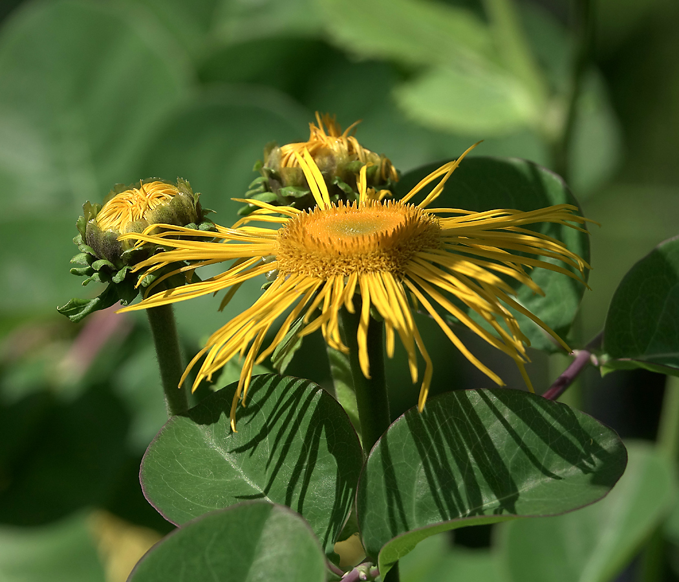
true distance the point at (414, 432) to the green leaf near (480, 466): 1 centimeter
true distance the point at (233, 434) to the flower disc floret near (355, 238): 4 centimeters
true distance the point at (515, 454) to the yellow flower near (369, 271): 4 centimeters
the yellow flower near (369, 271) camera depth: 17 centimeters
